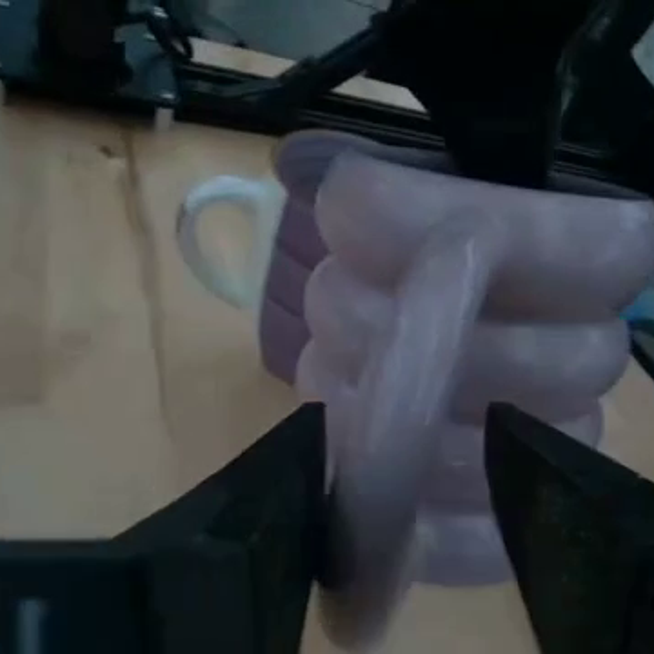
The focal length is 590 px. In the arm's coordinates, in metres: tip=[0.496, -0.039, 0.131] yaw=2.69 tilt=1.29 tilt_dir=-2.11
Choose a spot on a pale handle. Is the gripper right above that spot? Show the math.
Pale handle: pixel (255, 193)
Going straight down, the gripper lands at: (416, 435)
Error right in the picture ≈ -0.047 m
Error up in the picture ≈ 0.152 m
Picture right, in the arm's axes = (cos(yaw), sin(yaw)) = (cos(2.69), sin(2.69)) = (-0.900, 0.436)
Picture up, in the arm's axes = (-sin(yaw), cos(yaw)) = (-0.436, -0.900)
Move = error right × picture right + error up × picture up = -0.047 × (-0.900, 0.436) + 0.152 × (-0.436, -0.900) = (-0.024, -0.157) m
New position = tip + move = (0.496, -0.039) + (-0.024, -0.157) = (0.472, -0.196) m
Length of the move = √((-0.024)² + (-0.157)²) = 0.159 m
Lined up (within 0.02 m)? 0.159 ≥ 0.02, so no
